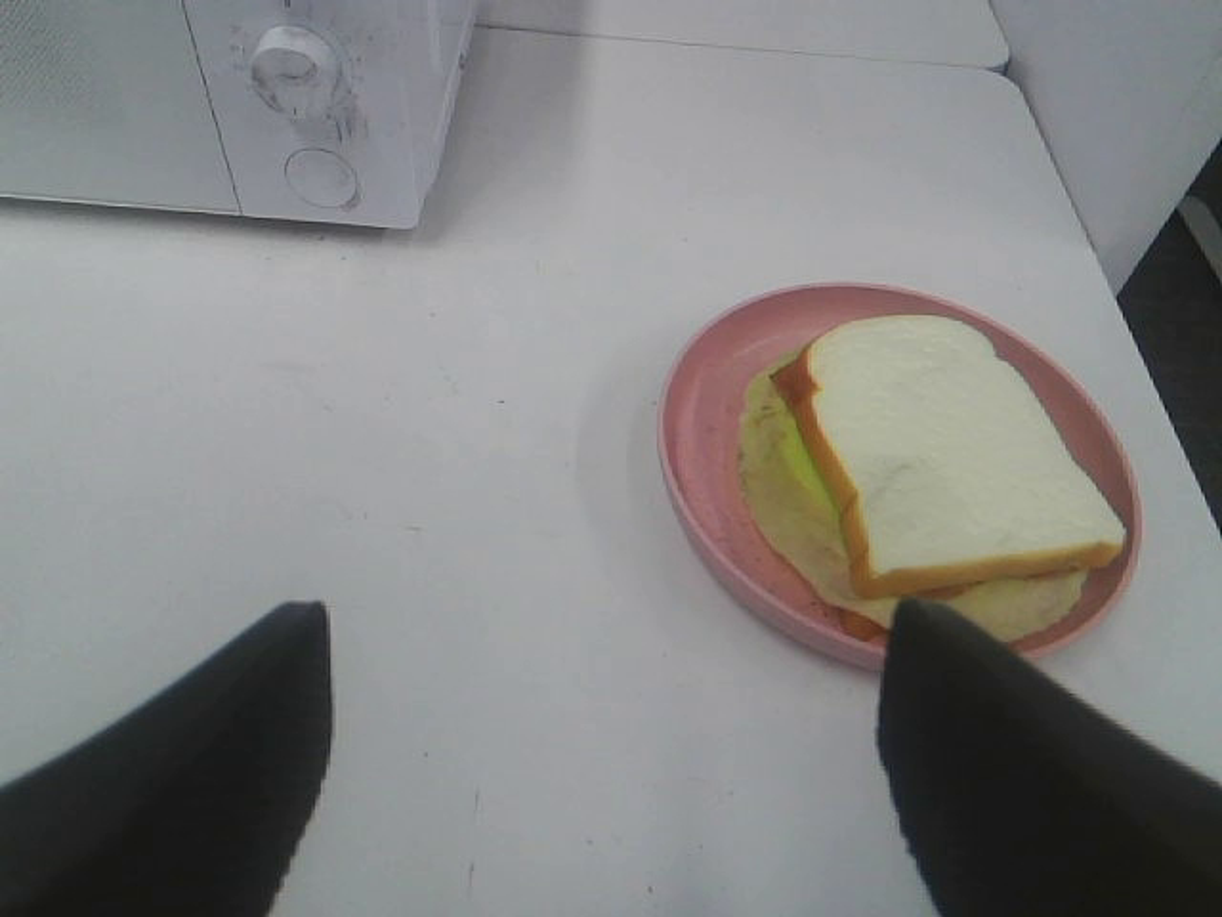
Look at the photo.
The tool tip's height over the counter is 0.241 m.
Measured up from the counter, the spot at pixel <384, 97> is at 0.096 m.
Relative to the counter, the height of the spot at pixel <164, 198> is 0.024 m.
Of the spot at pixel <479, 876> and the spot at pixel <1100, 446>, the spot at pixel <1100, 446> is higher.
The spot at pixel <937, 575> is 0.046 m above the counter.
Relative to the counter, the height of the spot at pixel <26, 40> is 0.109 m.
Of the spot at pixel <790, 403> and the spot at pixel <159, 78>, the spot at pixel <159, 78> is higher.
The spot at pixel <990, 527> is 0.051 m above the counter.
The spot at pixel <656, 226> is 0.000 m above the counter.
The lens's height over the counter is 0.354 m.
